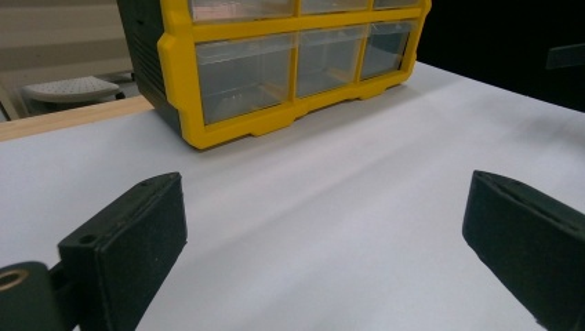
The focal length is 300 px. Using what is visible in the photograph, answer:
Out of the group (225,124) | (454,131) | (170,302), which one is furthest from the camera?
(454,131)

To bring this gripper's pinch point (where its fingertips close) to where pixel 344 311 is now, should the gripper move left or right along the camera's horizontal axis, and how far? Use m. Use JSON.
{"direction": "right", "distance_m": 0.022}

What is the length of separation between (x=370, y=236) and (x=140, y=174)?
0.689 feet

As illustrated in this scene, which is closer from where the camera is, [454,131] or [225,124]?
[225,124]

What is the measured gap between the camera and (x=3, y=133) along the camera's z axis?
1.138 feet

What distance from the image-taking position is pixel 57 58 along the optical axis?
1.11m

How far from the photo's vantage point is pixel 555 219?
0.07 metres

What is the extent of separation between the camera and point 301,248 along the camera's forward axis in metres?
0.22

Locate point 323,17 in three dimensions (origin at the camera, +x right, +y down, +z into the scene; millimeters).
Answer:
(34, -164, 329)

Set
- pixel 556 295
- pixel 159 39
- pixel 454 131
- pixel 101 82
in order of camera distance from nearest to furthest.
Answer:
pixel 556 295 → pixel 159 39 → pixel 454 131 → pixel 101 82

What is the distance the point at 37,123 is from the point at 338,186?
379mm

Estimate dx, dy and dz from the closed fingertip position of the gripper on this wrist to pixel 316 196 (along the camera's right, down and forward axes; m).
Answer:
(0.012, 0.020, 0.153)

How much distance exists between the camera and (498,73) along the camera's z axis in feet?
2.75

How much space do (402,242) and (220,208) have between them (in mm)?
147

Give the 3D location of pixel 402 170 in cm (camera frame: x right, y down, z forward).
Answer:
(11.3, 0.5, 30.9)

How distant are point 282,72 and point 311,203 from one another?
0.16 metres

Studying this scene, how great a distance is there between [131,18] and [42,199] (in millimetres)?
184

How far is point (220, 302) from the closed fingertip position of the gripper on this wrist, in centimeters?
11.5

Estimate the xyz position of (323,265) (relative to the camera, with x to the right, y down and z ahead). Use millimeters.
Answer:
(21, 69, 208)

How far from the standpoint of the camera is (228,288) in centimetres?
18.9

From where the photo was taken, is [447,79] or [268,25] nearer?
[268,25]

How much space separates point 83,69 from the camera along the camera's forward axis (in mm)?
1173

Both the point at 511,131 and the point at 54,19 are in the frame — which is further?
the point at 54,19

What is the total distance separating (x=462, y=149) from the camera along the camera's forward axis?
351 millimetres

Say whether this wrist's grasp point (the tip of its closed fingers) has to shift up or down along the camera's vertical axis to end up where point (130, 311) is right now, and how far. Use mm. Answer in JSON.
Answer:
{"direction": "down", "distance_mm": 25}

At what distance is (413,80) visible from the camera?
1.759 ft

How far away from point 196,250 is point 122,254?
15.7 centimetres
